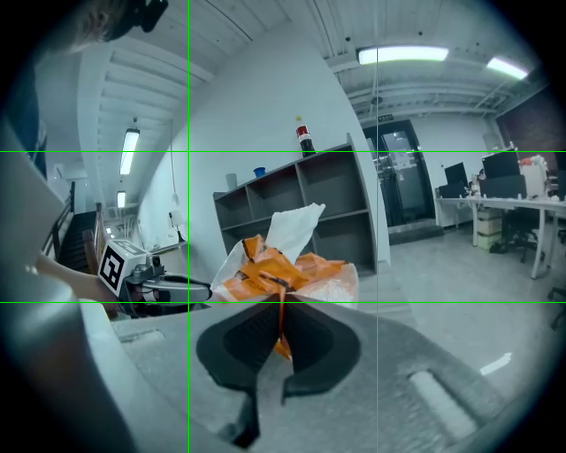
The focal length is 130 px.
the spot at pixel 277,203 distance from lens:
79.8 cm
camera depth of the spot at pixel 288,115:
66.0 cm
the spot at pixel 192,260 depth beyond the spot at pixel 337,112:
87.6 cm
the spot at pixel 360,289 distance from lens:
43.4 cm
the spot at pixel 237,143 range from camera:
85.2 cm
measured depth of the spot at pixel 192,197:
121.4 cm
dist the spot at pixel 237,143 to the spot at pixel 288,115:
41.9 cm
